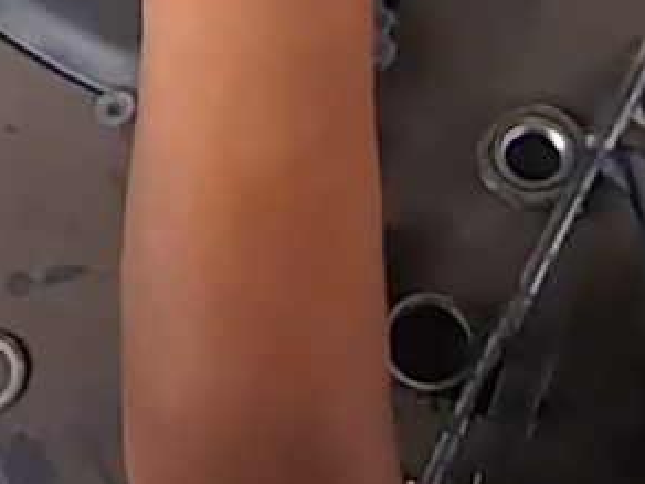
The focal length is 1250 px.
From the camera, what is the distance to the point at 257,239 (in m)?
0.27

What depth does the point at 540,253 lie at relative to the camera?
0.49 metres

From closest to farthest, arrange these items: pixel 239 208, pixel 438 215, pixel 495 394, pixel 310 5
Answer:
1. pixel 310 5
2. pixel 239 208
3. pixel 495 394
4. pixel 438 215

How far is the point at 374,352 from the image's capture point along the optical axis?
338 mm

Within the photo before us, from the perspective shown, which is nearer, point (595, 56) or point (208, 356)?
point (208, 356)

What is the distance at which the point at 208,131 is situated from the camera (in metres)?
0.25

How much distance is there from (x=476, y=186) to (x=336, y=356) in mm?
227

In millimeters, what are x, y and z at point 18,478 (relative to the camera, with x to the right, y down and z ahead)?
(-126, 98, 511)

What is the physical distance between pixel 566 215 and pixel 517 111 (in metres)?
0.06

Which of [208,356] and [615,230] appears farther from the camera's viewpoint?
[615,230]

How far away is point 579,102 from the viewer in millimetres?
530

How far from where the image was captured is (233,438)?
32.8 centimetres

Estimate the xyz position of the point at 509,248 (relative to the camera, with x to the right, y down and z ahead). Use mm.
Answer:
(77, 3, 516)

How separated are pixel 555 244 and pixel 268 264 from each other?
0.23m

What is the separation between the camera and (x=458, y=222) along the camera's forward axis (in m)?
0.53

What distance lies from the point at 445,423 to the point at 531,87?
0.15m

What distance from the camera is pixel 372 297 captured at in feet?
1.07

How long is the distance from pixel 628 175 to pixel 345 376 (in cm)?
22.9

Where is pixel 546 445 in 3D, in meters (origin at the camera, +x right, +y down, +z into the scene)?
(0.092, 0.084, 0.516)

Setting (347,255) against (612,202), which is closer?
(347,255)

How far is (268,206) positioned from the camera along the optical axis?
26.1cm

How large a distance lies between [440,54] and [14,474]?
10.11 inches

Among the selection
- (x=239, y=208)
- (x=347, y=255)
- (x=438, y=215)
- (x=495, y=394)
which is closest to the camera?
(x=239, y=208)
